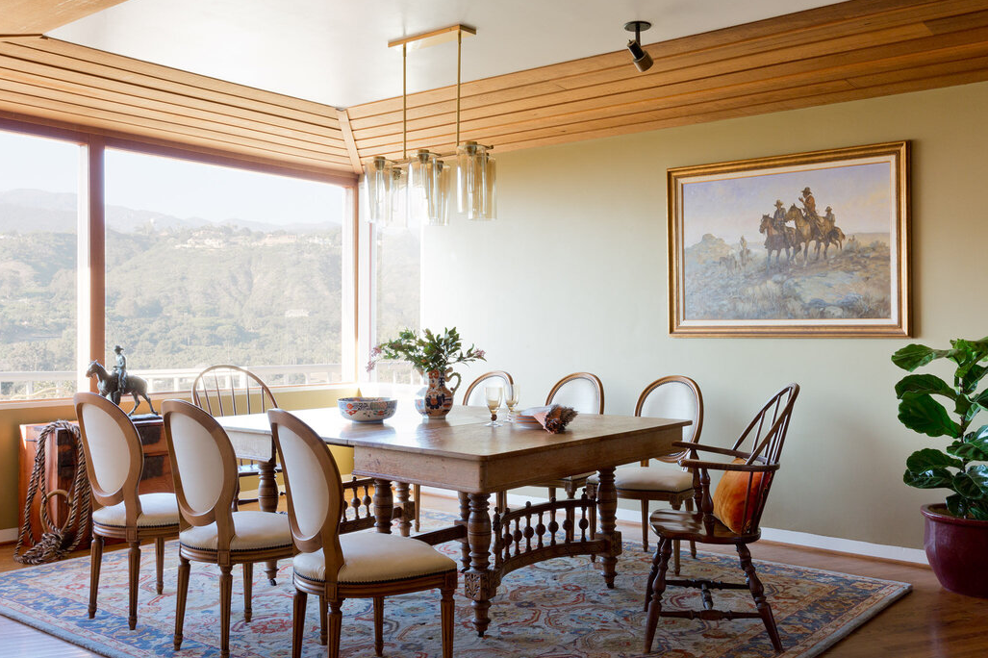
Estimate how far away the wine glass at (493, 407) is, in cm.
399.6
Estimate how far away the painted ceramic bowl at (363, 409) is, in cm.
402.0
